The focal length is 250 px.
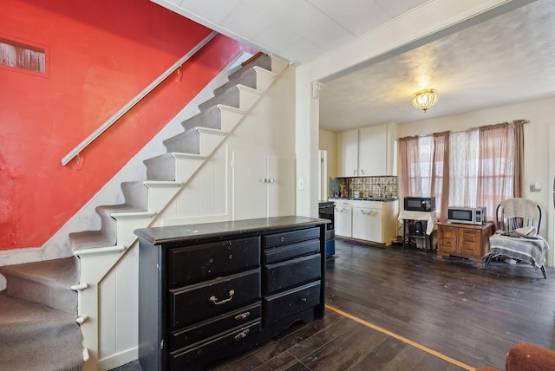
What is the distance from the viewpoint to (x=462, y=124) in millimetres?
4621

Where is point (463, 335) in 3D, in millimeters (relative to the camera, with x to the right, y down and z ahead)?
(1510, 1222, 2041)

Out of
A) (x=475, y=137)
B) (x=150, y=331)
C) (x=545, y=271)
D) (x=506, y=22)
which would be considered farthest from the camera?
(x=475, y=137)

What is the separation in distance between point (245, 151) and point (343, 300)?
1867 millimetres

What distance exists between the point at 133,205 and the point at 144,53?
1.55 metres

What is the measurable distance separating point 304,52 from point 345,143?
390cm

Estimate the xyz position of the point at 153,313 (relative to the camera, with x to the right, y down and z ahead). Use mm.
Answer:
(-743, 764, 1502)

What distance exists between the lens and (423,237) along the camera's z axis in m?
4.85

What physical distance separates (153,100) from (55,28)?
86cm

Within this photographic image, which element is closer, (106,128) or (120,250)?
(120,250)

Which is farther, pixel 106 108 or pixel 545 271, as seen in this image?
pixel 545 271

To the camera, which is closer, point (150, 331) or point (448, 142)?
point (150, 331)

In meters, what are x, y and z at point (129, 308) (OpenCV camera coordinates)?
(-1.01, 0.84, 1.72)

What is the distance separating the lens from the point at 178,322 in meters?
1.47

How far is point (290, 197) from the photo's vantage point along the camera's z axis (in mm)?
2691

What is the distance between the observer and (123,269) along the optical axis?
171 cm

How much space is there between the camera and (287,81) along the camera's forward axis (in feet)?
8.77

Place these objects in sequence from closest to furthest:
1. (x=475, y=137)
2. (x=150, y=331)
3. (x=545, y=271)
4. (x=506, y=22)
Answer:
(x=150, y=331) → (x=506, y=22) → (x=545, y=271) → (x=475, y=137)

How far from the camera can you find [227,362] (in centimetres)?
173

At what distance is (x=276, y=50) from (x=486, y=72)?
2.53 metres

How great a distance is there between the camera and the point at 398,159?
5.46m

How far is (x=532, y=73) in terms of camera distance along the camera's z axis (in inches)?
117

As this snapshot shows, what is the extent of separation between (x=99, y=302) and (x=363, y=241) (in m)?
4.73
